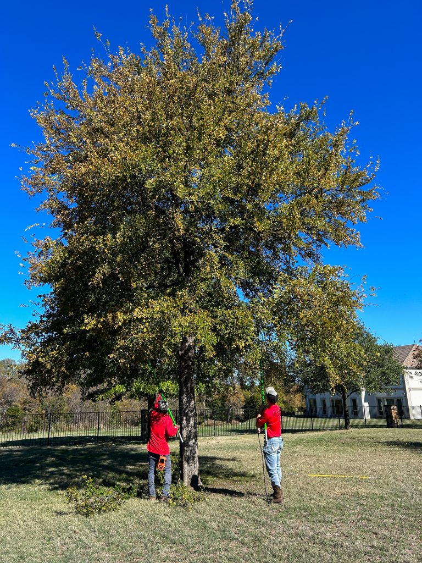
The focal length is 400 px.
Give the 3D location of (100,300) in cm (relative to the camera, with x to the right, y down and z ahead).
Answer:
(-236, 41, 868)

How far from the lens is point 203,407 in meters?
35.7

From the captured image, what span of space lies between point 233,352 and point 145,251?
334 cm

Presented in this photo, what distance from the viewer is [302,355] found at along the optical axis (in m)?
8.59

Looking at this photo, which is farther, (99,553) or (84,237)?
(84,237)

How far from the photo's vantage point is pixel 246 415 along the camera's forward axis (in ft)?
114

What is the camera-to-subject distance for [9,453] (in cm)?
1786

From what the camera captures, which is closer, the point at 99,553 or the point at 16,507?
the point at 99,553

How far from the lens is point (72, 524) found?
6477 mm

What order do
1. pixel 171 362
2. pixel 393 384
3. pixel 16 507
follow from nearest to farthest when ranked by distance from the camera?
pixel 16 507 < pixel 171 362 < pixel 393 384

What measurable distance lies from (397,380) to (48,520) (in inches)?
1218

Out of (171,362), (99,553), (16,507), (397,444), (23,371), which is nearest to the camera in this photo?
(99,553)

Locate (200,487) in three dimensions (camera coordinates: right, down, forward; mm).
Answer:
(-224, 4552, 8930)

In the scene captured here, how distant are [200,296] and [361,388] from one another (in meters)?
27.0

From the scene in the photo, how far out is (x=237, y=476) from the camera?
10.9m

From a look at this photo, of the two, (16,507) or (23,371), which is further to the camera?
(23,371)

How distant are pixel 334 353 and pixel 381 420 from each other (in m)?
37.1

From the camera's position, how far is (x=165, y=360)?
9.20 m

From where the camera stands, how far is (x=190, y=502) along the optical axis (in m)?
7.41

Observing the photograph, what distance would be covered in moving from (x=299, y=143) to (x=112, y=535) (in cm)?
891

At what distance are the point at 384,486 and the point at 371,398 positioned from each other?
4183 cm

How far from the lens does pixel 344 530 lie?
578 centimetres

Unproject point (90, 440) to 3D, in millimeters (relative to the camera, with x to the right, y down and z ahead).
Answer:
(-6869, 9101, 23156)
